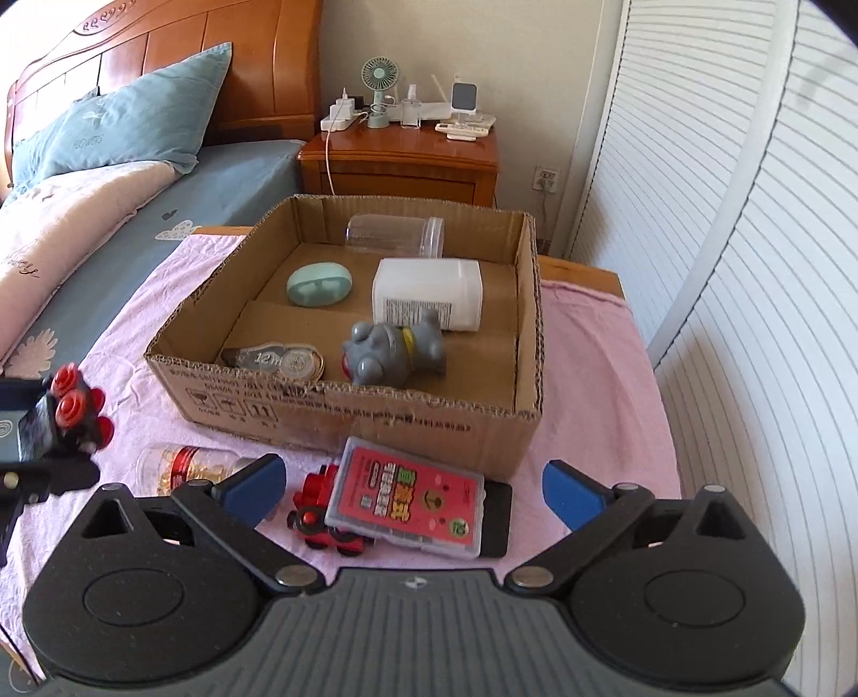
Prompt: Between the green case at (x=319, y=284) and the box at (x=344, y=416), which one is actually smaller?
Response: green case

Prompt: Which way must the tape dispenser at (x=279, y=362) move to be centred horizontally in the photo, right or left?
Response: right

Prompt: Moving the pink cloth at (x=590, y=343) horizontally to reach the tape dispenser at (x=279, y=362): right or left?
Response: left

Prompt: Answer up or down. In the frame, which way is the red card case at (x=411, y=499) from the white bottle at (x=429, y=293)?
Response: down

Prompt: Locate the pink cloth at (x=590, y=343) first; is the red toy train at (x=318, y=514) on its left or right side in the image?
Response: left

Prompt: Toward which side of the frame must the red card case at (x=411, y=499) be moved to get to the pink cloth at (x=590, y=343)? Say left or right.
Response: right

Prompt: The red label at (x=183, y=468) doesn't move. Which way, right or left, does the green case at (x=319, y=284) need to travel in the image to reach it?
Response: left

